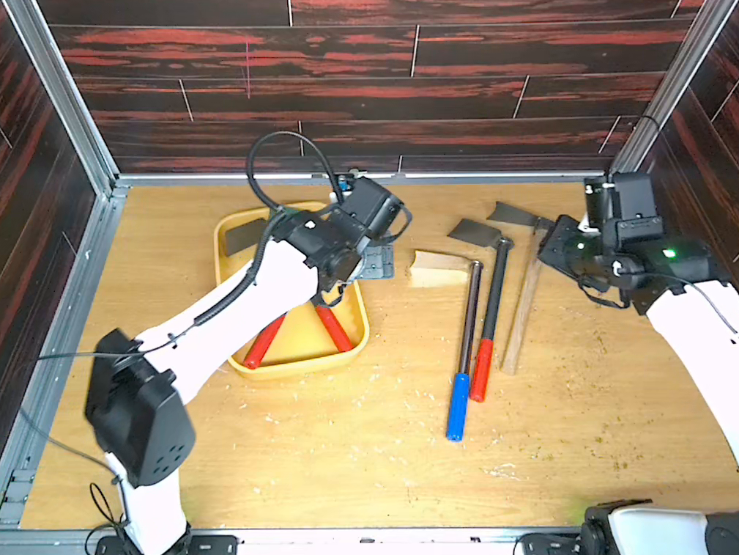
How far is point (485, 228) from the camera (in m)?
1.11
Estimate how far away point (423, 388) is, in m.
0.92
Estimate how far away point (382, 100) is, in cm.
109.4
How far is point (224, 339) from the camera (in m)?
0.49
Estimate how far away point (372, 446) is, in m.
0.86
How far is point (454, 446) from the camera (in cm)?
86.1
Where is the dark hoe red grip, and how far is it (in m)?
(480, 232), 1.102 m
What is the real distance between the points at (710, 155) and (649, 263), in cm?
60.7
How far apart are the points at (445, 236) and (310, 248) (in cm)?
60.7
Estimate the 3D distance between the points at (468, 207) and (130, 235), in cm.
73.0
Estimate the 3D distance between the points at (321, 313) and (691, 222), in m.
0.72
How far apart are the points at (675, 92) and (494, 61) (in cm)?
37.3
